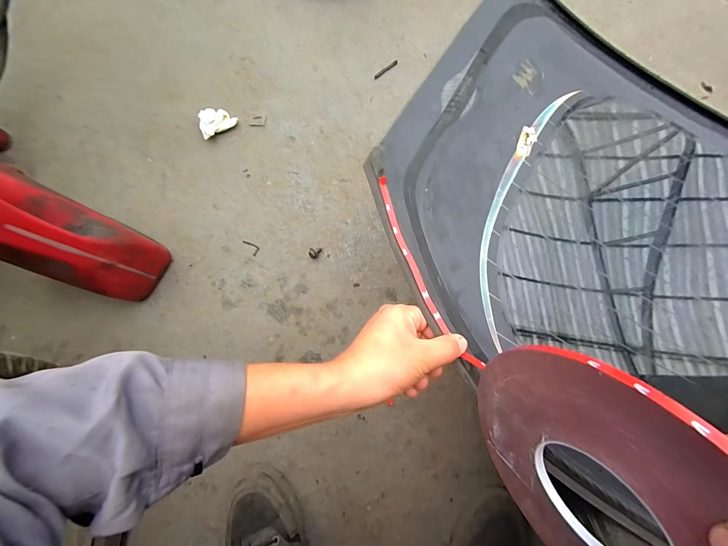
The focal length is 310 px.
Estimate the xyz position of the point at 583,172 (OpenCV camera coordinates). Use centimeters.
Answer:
(22.7, -10.3, 32.2)

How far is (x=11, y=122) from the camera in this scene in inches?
24.53

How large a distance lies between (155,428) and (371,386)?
0.138 metres

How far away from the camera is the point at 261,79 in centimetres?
63.8

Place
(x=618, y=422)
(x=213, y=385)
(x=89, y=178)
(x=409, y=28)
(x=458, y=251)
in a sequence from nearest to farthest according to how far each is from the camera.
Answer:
(x=618, y=422) < (x=213, y=385) < (x=458, y=251) < (x=89, y=178) < (x=409, y=28)

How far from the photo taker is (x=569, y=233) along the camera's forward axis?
308mm

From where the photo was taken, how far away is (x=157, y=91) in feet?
2.077

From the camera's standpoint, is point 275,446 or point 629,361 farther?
point 275,446

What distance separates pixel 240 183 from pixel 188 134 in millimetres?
149

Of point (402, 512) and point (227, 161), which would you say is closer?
point (402, 512)

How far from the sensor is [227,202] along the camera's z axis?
0.582 m

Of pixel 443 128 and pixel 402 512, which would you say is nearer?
pixel 443 128

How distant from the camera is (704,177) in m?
0.335

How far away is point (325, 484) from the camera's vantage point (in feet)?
1.599

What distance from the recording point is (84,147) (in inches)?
24.19

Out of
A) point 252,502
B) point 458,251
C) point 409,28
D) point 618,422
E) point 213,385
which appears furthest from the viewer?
point 409,28

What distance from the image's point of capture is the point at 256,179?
1.946 ft

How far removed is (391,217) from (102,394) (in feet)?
0.778

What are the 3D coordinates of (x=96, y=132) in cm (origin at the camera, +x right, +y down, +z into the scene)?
(-53.2, -27.9, 62.1)

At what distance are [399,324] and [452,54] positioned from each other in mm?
274

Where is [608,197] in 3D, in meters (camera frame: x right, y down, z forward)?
(0.234, -0.072, 0.300)

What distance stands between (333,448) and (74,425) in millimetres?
411

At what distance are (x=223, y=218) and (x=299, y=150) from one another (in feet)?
0.636
